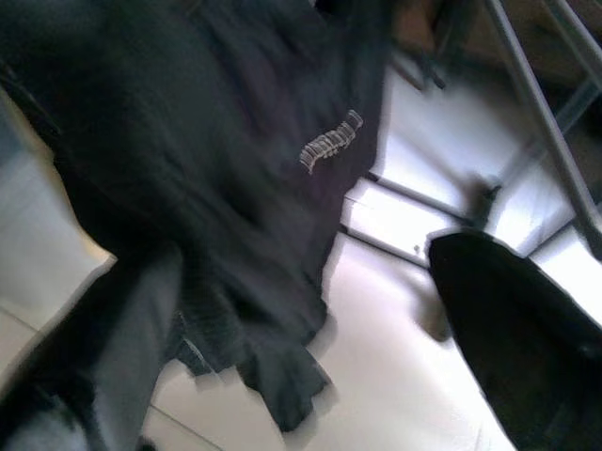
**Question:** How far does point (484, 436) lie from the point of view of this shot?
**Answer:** about 0.629 metres

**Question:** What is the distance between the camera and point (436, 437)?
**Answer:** about 0.636 metres

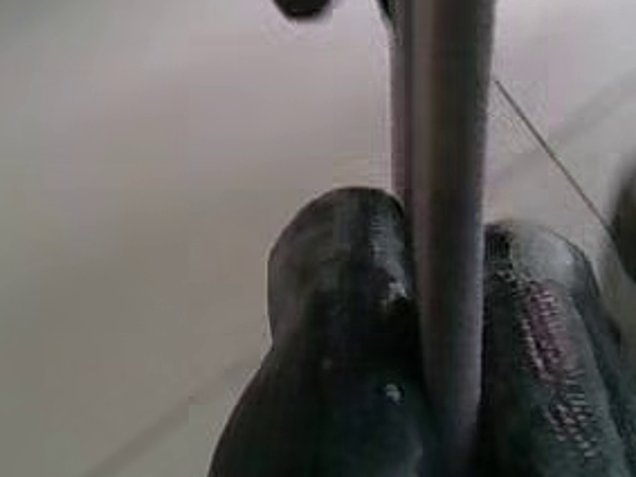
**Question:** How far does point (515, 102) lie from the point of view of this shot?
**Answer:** about 0.868 metres

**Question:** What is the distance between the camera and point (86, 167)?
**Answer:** about 0.831 metres

